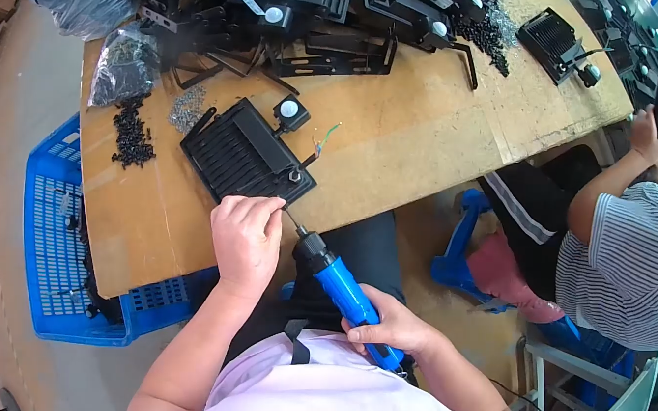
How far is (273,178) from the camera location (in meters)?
0.404

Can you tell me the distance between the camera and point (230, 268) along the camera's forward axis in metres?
0.333

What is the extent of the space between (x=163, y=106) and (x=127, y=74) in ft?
0.345

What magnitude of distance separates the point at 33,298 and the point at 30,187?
1.166ft

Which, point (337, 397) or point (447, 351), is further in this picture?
point (447, 351)

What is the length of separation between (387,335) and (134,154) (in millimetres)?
488

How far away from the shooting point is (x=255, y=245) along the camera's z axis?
325 mm

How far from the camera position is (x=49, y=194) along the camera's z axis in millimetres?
660

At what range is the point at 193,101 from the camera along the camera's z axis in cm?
45.4

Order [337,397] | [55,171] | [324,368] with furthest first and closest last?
[55,171]
[324,368]
[337,397]

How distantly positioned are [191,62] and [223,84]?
0.251 feet

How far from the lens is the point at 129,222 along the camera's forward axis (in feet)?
1.385

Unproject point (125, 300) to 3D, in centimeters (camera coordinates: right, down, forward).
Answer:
(-37.9, 18.3, 45.9)

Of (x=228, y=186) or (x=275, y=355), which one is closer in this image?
(x=275, y=355)

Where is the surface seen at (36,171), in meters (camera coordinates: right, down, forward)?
(-0.906, -0.122, 0.615)

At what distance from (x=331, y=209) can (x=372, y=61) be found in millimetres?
248

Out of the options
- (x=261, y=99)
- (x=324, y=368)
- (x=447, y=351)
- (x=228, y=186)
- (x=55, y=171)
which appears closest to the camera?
(x=324, y=368)

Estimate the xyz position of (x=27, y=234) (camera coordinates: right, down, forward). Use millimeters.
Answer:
(-850, 76, 539)

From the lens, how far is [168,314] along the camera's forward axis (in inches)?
24.93

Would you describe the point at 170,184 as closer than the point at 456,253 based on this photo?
Yes

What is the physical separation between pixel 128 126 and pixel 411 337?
1.886 ft

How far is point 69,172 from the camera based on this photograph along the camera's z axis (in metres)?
0.755

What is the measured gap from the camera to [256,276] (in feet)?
1.080
